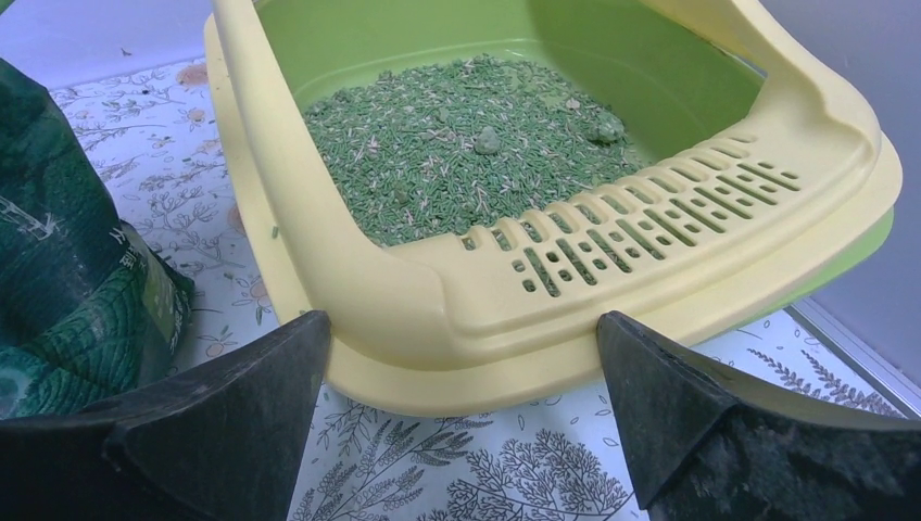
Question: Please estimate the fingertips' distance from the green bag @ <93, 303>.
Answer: About 0.134 meters

